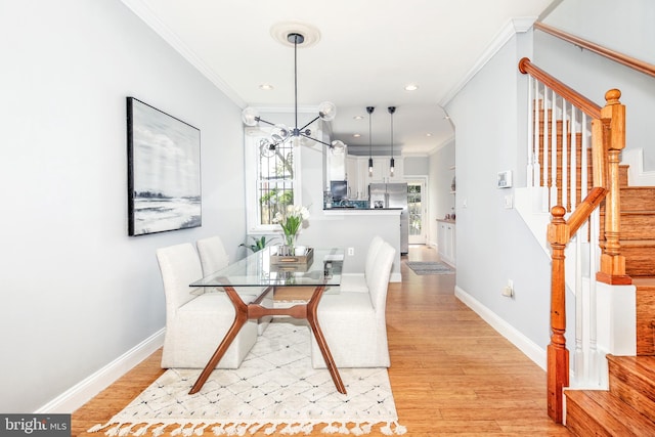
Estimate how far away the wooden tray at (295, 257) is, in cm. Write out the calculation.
Edges: (270, 256), (313, 256)
Actual size ≈ 32.2 cm
Size in pixels = 313 - 270 = 43 px
Focal length ≈ 330 px
Depth = focal length · actual size / size in pixels = 330 · 32.2 / 43 = 247.1 cm
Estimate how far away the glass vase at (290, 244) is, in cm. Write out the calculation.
Edges: (290, 233), (290, 255)
Actual size ≈ 17.6 cm
Size in pixels = 255 - 233 = 22 px
Depth = focal length · actual size / size in pixels = 330 · 17.6 / 22 = 264.0 cm
